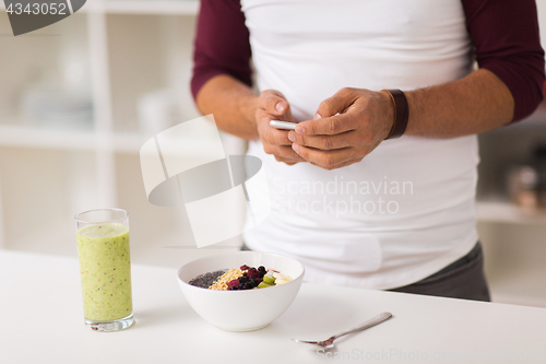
What is the Euclidean distance between the glass of green smoothie at pixel 105,268 and the white bowl at pixel 242,300 (cm)? Number only.
17.2
How far from the camera would you say the glass of green smoothie at pixel 105,268 is (cm)? Number only.
97.4
How big is the white bowl at pixel 242,300 along its longest side (cm)? Number only.
13.4
Does the glass of green smoothie at pixel 105,268 fit in 3 cm of space side to side?
No.
The glass of green smoothie at pixel 105,268: how long (cm)? Number only.
14.5
